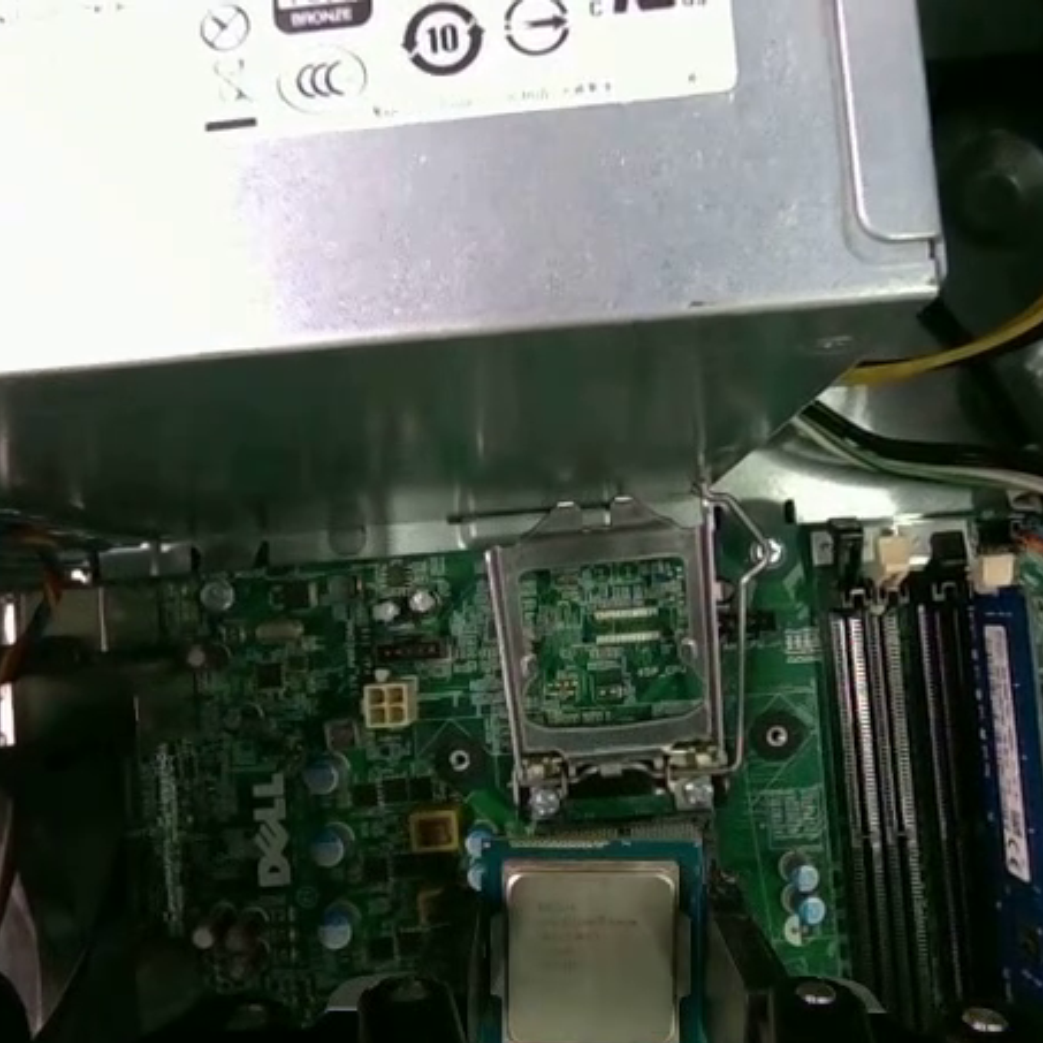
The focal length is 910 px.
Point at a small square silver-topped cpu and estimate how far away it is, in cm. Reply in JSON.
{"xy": [595, 979], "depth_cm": 15.1}
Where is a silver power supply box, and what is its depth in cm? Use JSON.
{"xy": [385, 263], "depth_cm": 7.8}
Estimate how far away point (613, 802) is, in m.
0.213
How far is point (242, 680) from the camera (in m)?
0.220
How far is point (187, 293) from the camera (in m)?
0.079
